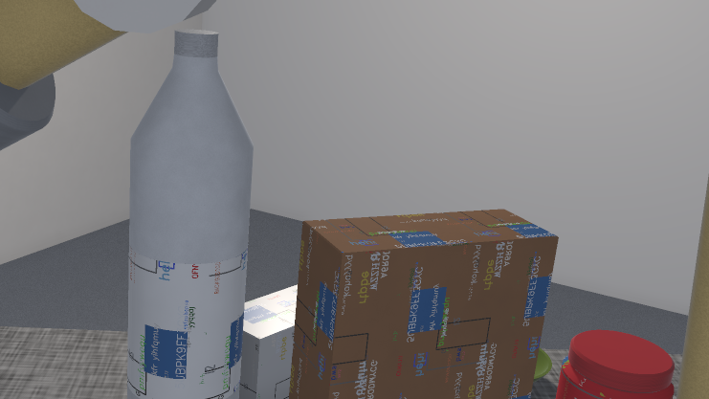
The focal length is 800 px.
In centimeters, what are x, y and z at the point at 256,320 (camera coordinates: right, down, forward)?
(-8.2, 10.1, 67.1)

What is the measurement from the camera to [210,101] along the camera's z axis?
0.55m

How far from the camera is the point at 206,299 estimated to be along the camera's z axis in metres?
0.57

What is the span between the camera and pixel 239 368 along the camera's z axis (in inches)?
24.66

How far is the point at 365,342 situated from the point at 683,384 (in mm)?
191

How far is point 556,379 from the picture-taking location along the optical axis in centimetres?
77.8

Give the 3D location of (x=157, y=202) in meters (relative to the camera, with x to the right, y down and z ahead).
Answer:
(-0.136, 0.002, 0.549)

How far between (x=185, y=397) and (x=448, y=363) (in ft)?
0.66

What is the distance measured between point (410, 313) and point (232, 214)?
0.15 metres

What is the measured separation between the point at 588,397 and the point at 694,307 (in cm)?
23.6

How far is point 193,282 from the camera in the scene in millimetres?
564

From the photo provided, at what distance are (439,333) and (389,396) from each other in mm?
52

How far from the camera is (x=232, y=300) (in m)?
0.59

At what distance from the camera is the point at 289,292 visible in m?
0.73

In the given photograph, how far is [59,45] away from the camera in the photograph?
0.924ft

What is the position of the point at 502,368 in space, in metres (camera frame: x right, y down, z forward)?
(0.101, 0.116, 0.553)

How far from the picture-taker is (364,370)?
1.644ft
